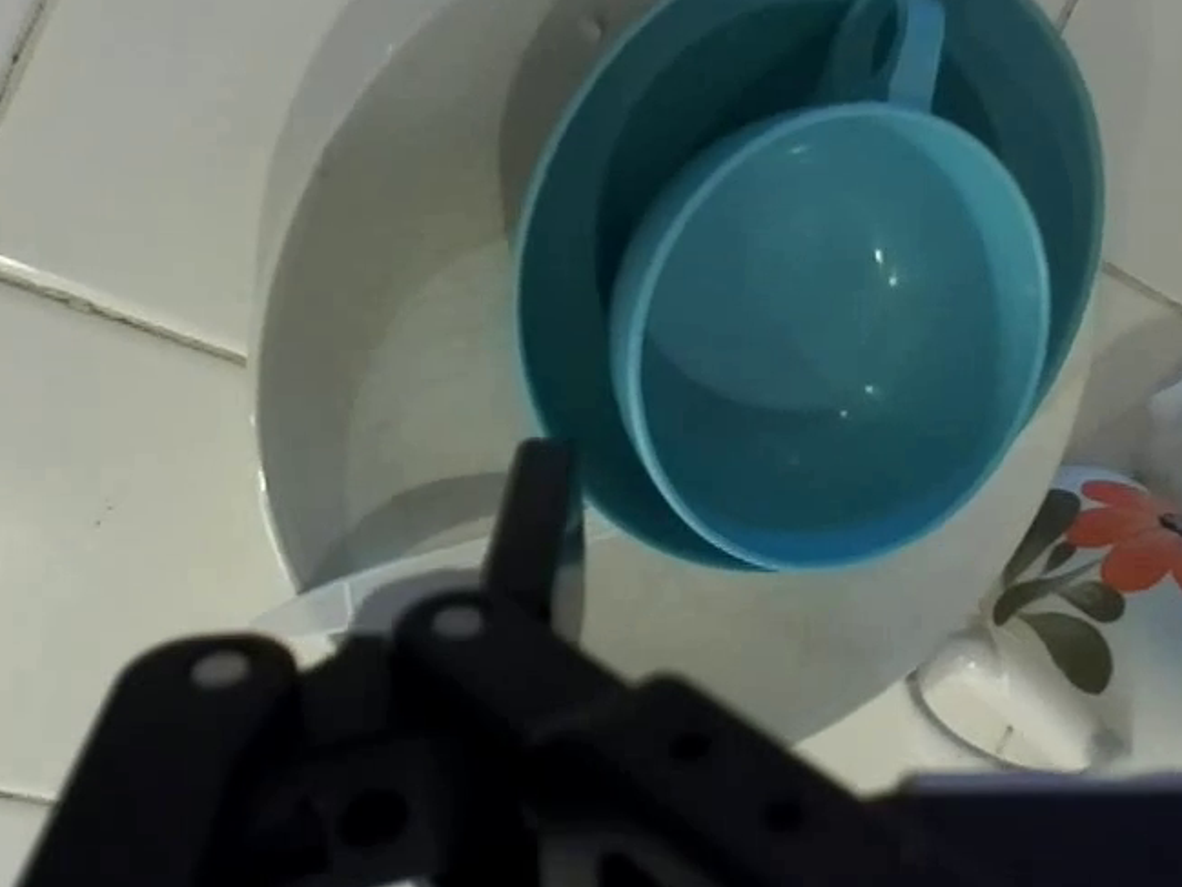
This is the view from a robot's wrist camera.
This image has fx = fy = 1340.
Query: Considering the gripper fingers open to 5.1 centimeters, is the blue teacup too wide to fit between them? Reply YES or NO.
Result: YES.
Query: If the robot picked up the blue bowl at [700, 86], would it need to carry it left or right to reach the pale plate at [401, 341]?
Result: left
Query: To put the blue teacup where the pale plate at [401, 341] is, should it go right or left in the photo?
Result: left
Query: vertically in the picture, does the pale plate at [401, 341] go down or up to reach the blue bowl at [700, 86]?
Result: up
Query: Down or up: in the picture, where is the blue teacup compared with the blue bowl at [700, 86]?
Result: down
